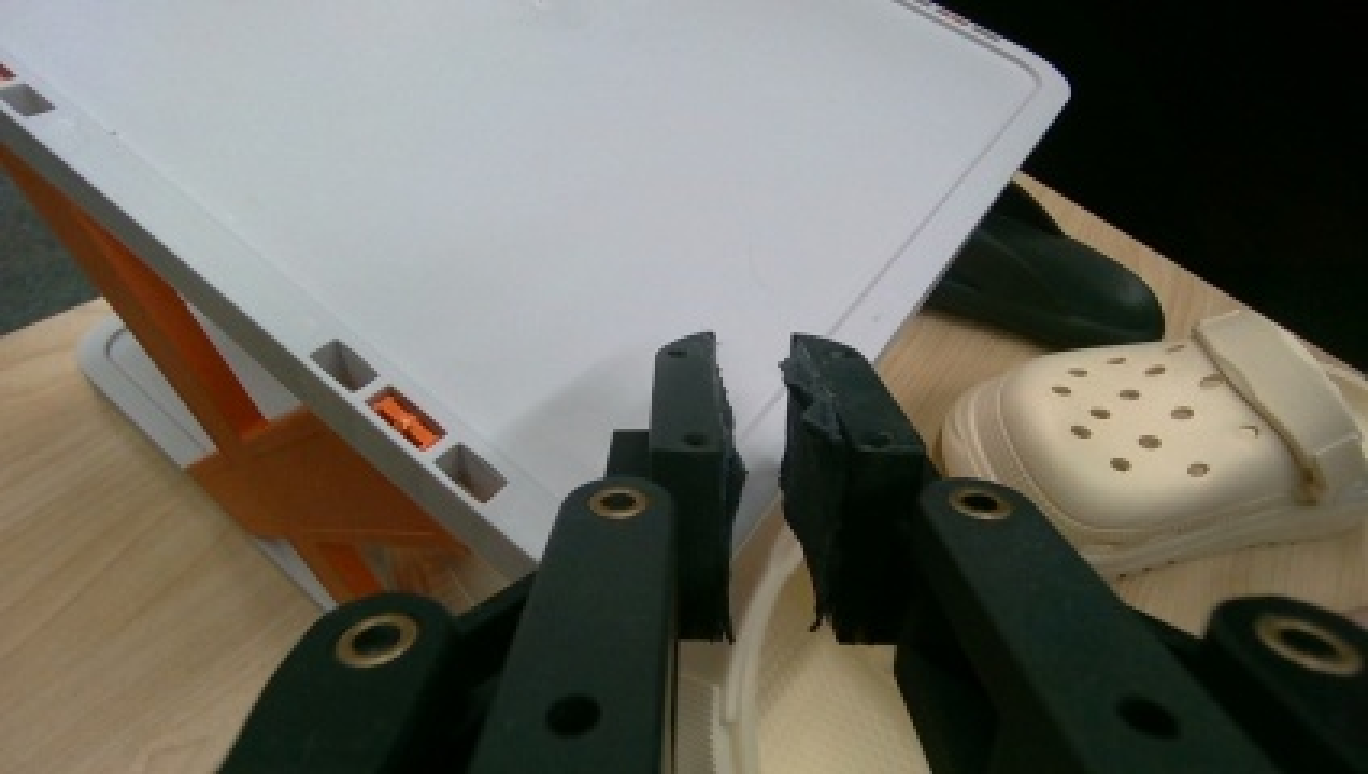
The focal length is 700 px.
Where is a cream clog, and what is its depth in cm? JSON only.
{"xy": [1179, 446], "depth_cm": 28.5}
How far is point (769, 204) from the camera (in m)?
0.153
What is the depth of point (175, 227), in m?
0.099
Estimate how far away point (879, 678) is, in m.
0.269
